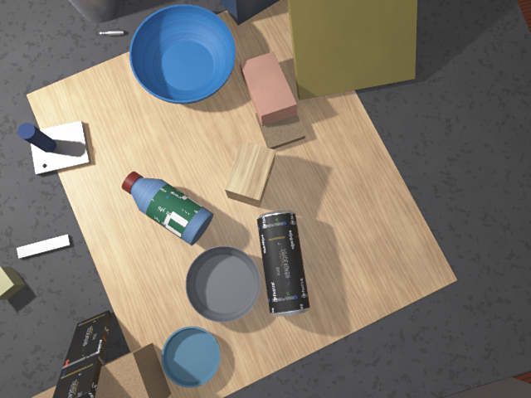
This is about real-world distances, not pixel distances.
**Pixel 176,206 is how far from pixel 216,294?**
around 13cm

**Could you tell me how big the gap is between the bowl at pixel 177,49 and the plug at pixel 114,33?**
around 4cm

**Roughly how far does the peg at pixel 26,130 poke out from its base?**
around 6cm

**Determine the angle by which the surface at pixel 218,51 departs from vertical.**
around 55°

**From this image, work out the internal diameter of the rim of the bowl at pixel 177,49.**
around 14cm

